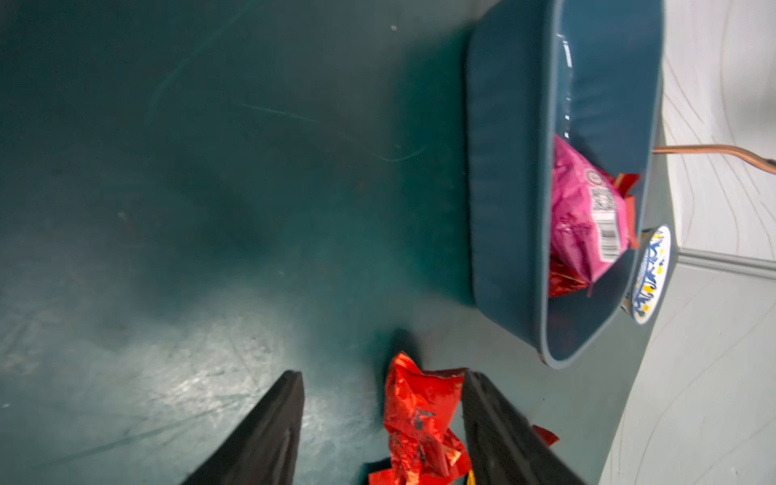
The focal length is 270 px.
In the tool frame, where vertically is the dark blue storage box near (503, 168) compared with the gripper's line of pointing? Up 4.9 centimetres
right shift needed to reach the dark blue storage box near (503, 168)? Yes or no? Yes
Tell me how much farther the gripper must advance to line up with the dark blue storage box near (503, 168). ~9.8 centimetres
